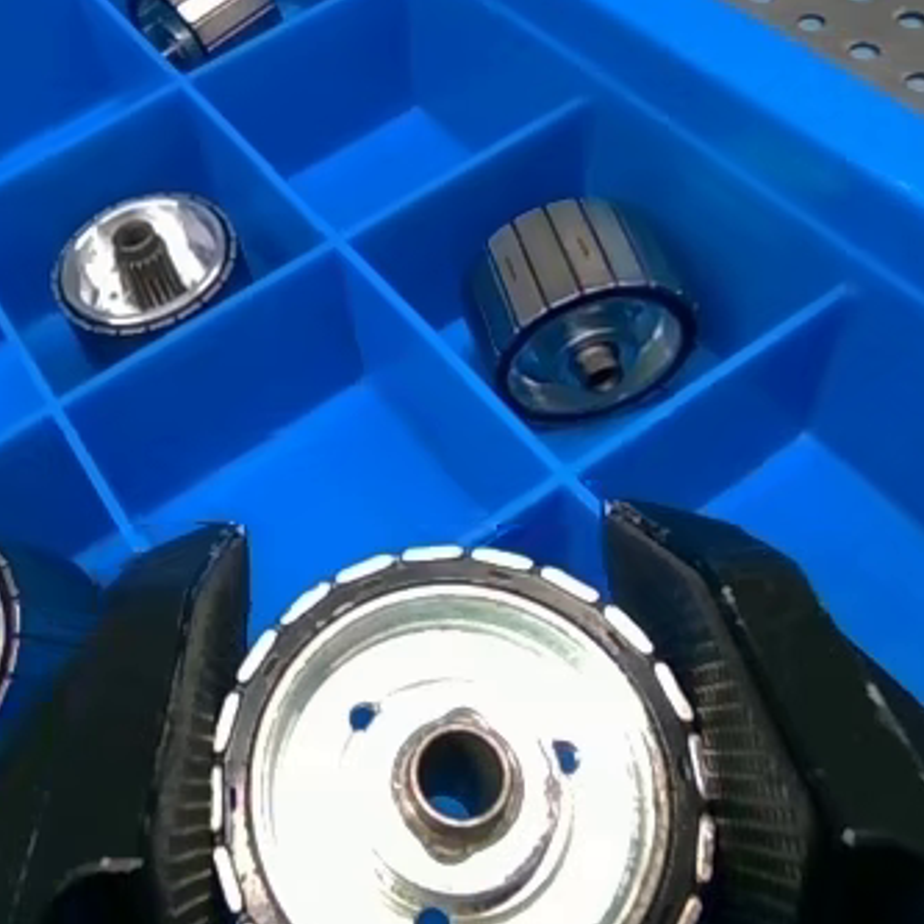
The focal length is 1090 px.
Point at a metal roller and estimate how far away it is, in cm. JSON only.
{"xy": [462, 783], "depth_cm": 8.4}
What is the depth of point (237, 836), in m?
0.081
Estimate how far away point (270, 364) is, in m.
0.184
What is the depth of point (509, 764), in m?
0.081
